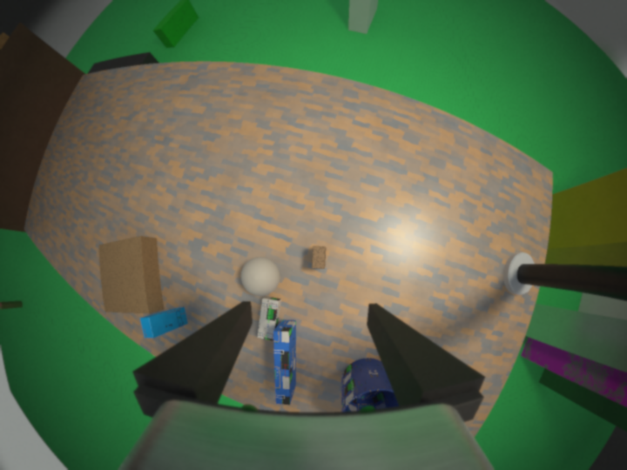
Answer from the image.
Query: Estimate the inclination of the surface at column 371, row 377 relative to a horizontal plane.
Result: 89°
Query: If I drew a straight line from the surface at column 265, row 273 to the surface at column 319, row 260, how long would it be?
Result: 0.09 meters
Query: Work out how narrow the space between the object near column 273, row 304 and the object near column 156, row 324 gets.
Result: 0.16 meters
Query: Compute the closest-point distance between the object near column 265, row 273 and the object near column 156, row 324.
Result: 0.16 meters
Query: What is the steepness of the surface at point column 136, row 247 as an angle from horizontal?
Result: 1°
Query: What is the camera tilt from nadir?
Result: 7°
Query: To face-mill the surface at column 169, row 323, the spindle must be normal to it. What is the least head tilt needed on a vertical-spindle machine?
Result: 90°
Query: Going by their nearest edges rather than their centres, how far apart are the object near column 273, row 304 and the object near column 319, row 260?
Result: 0.08 meters
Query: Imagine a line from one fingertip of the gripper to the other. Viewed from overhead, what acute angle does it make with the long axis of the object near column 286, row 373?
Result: 90°
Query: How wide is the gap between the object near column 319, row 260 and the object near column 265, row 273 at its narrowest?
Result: 0.06 meters
